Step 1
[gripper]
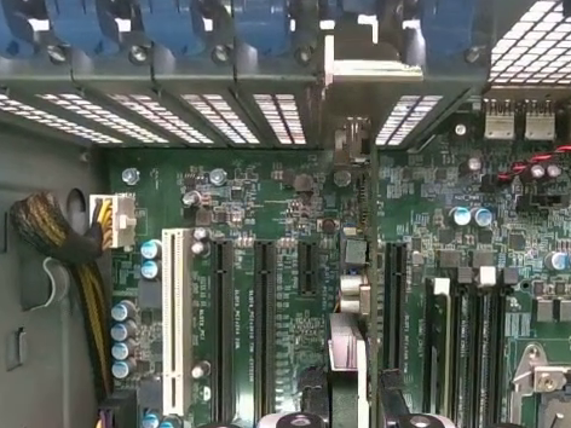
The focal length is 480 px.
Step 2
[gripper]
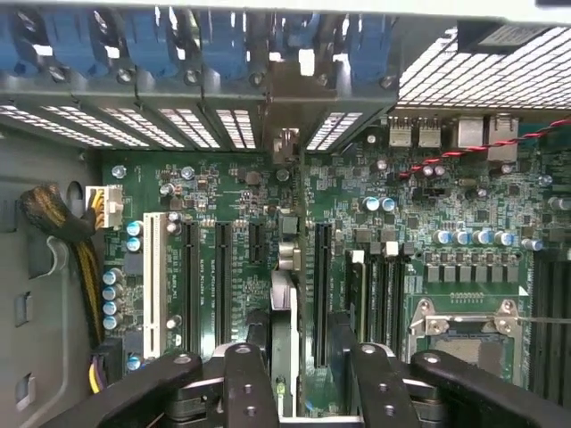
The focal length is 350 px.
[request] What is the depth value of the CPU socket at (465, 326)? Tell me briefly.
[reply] Maybe 22.4 cm.
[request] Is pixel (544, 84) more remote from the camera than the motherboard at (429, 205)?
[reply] no
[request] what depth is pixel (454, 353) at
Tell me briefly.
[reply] I'd say 22.5 cm.
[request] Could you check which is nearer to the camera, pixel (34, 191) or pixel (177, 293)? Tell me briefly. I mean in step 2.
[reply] Pixel (34, 191).
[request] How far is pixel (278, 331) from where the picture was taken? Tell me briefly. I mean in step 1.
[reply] Maybe 22.5 cm.
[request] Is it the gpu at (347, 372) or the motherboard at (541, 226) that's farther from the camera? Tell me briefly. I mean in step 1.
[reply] the motherboard
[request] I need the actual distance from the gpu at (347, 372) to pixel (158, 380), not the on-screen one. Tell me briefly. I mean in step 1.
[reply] About 12.9 cm.
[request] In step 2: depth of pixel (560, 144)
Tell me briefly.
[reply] The camera is 21.5 cm from pixel (560, 144).
